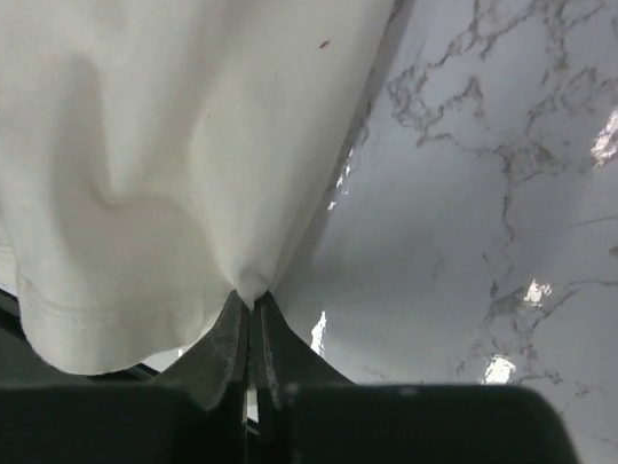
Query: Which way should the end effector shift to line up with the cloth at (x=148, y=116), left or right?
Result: Left.
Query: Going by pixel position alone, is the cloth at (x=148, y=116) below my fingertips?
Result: No.
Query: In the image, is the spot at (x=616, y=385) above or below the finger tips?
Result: Below.
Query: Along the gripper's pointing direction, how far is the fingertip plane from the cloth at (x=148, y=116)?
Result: 0.039 metres.
